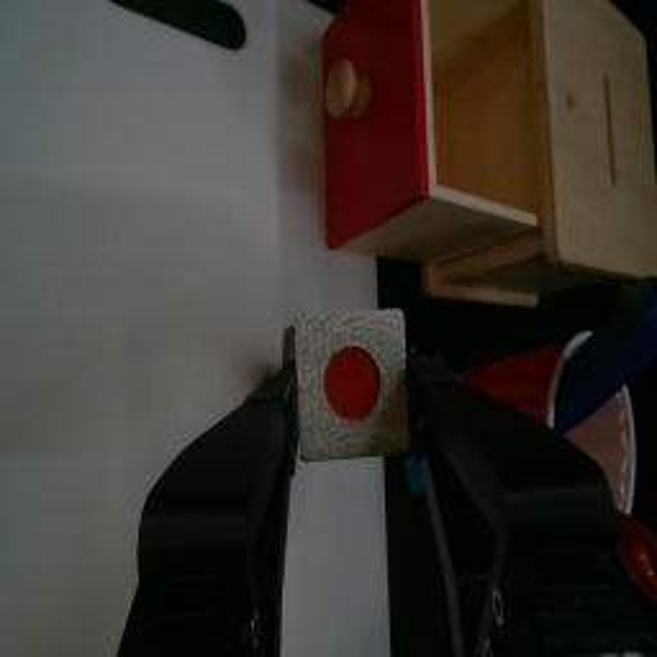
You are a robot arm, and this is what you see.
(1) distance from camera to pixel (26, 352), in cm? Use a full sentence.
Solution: Seen from the camera, pixel (26, 352) lies at a depth of 16.4 cm.
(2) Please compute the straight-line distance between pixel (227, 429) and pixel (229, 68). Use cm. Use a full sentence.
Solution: The Euclidean distance from pixel (227, 429) to pixel (229, 68) measures 17.9 cm.
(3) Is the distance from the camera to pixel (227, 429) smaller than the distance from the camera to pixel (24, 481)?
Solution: Yep.
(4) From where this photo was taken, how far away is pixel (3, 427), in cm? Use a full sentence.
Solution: Pixel (3, 427) appears at a camera distance of 15.8 cm.
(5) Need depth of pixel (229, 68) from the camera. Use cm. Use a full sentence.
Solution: The depth of pixel (229, 68) is 21.9 cm.
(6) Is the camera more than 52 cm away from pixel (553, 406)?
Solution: Nope.
